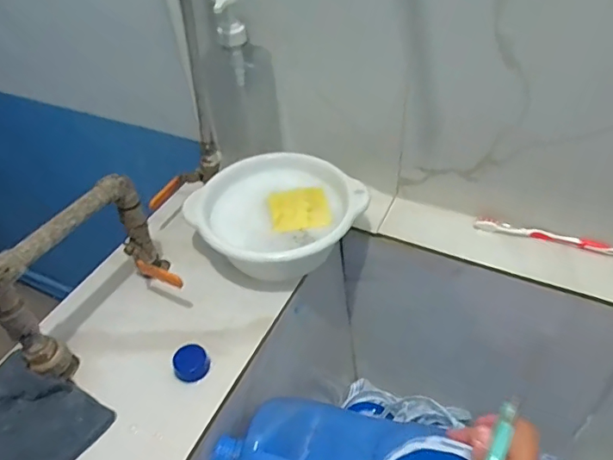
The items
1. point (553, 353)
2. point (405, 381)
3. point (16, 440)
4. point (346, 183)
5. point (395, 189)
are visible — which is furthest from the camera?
point (405, 381)

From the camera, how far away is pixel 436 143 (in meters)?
0.672

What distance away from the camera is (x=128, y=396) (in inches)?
21.24

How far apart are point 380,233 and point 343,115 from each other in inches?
7.02

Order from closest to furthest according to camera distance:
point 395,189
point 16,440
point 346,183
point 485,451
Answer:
point 485,451 < point 16,440 < point 346,183 < point 395,189

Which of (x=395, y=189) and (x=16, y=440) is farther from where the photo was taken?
(x=395, y=189)

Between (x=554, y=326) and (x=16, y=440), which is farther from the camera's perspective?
(x=554, y=326)

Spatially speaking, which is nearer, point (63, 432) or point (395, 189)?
point (63, 432)

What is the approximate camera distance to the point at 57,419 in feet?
1.706

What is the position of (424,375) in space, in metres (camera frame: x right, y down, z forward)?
(0.223, 0.273, 0.937)

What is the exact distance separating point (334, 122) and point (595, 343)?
523mm

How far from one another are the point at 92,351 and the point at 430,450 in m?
0.413

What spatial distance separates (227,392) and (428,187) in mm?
396

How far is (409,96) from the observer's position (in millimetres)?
653

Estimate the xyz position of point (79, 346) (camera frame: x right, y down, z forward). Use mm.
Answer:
(-273, 140, 600)

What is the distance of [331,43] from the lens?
660mm

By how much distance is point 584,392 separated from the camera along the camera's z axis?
2.584 ft

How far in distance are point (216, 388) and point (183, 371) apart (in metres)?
0.041

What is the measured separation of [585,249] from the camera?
0.661m

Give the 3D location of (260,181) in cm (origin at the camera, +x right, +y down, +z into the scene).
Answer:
(-6.3, -6.7, 68.0)

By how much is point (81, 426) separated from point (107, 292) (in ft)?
0.626

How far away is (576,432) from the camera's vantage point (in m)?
0.817

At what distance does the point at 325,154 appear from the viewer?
0.770 meters
